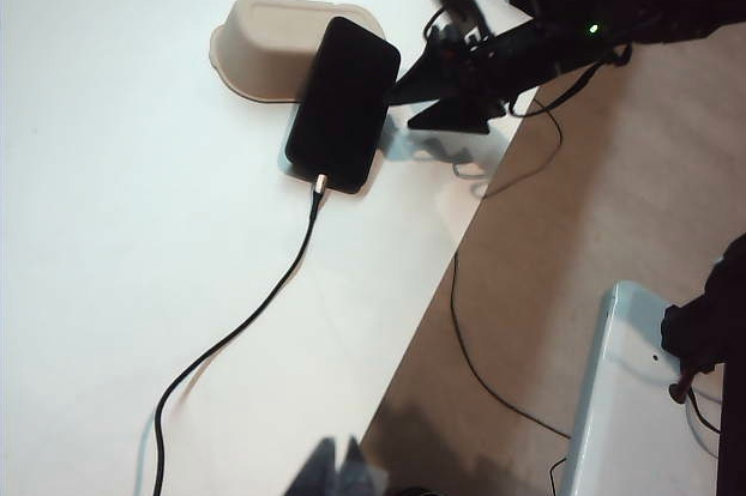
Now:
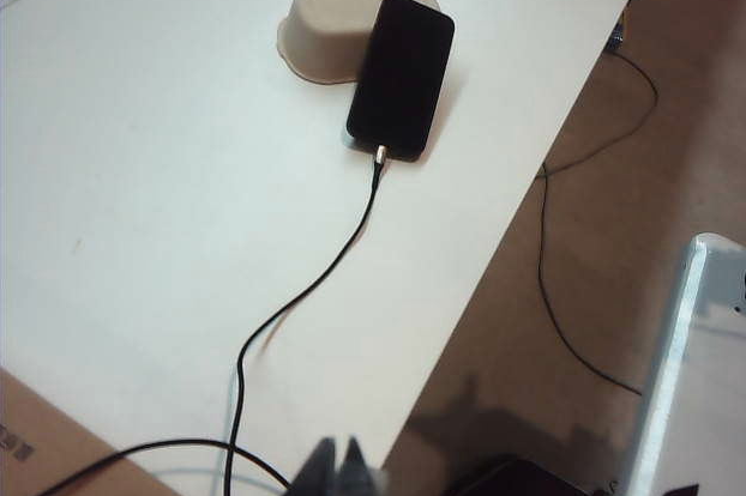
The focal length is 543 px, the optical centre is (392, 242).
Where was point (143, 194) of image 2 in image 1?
[42, 212]
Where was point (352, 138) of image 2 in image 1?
[289, 163]
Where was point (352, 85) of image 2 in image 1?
[291, 106]
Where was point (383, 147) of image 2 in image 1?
[323, 177]
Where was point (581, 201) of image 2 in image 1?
[492, 232]
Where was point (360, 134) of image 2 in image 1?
[301, 161]
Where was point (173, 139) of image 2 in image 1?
[83, 150]
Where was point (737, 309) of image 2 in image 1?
[655, 357]
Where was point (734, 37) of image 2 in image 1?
[630, 89]
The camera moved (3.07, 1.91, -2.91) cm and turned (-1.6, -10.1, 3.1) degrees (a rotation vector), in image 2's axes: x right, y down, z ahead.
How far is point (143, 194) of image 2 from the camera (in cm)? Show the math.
Match in image 1: (42, 212)
Lens distortion: small
Corrected for the turn = (42, 212) rotated by (1.6, 10.1, -3.1) degrees = (163, 215)
Shift in y = 215 - 194 = 21 px
Pixels from centre = 215 - 242 = -27 px
Depth = (focal length * move down - pixels from centre * move ahead) / shift = (543 * 1.91 - (-27) * (-2.91)) / 21 = (1037.13 - 78.57) / 21 = 958.56 / 21 = 45.6 cm
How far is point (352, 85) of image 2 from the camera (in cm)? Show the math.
Match in image 1: (291, 106)
Lens distortion: small
Corrected for the turn = (291, 106) rotated by (1.6, 10.1, -3.1) degrees = (380, 95)
Shift in x = 380 - 352 = 28 px
Pixels from centre = 380 - 392 = -12 px
Depth = (focal length * move right - pixels from centre * move ahead) / shift = (543 * 3.07 - (-12) * (-2.91)) / 28 = (1667.01 - 34.92) / 28 = 1632.09 / 28 = 58.3 cm
